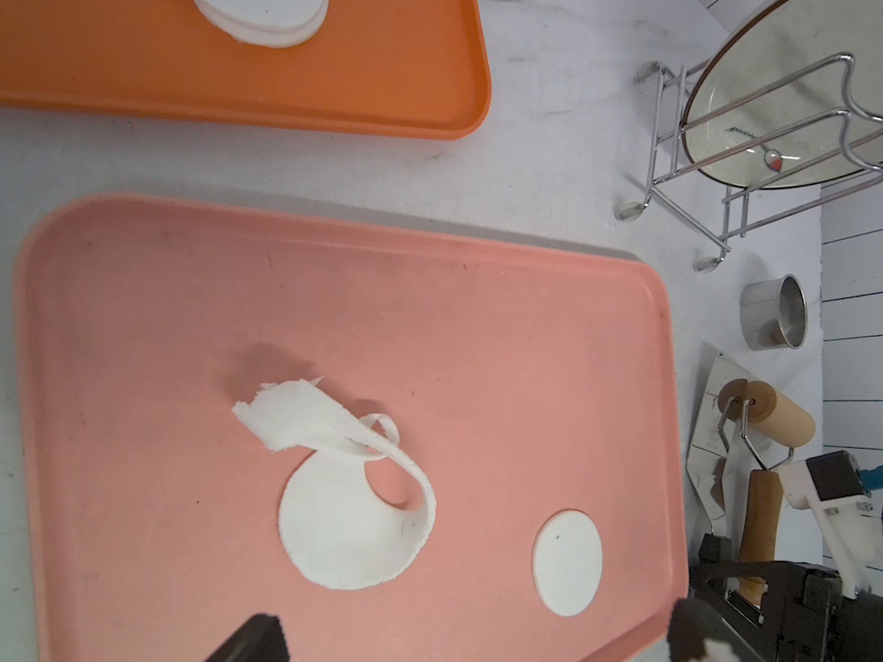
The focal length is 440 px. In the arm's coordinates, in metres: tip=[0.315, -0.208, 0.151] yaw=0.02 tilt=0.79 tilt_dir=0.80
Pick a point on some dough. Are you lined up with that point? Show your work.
Dough: pixel (345, 521)
Spot straight below the gripper: (286, 510)
Gap right in the image ≈ 0.028 m
Gap up in the image ≈ -0.009 m
Image right, in the arm's axes = (cos(yaw), sin(yaw)) = (cos(0.02), sin(0.02)) = (1.000, 0.020)
Image up, in the arm's axes = (-sin(yaw), cos(yaw)) = (-0.020, 1.000)
Move = gap right · image right + gap up · image up = 0.028 · (1.000, 0.020) + (-0.009) · (-0.020, 1.000) = (0.028, -0.008) m
Goal = tip + move = (0.315, -0.208) + (0.028, -0.008) = (0.343, -0.216) m
Length of the move = √(0.028² + (-0.008)²) = 0.029 m
Lined up (within 0.02 m)? 0.029 ≥ 0.02, so no
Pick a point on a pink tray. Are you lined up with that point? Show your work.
Pink tray: pixel (486, 311)
Spot straight below the gripper: (286, 510)
Gap right in the image ≈ 0.119 m
Gap up in the image ≈ 0.099 m
Image right, in the arm's axes = (cos(yaw), sin(yaw)) = (cos(0.02), sin(0.02)) = (1.000, 0.020)
Image up, in the arm's axes = (-sin(yaw), cos(yaw)) = (-0.020, 1.000)
Move = gap right · image right + gap up · image up = 0.119 · (1.000, 0.020) + 0.099 · (-0.020, 1.000) = (0.117, 0.101) m
Goal = tip + move = (0.315, -0.208) + (0.117, 0.101) = (0.432, -0.107) m
Length of the move = √(0.117² + 0.101²) = 0.155 m
Lined up (within 0.02 m)? 0.155 ≥ 0.02, so no
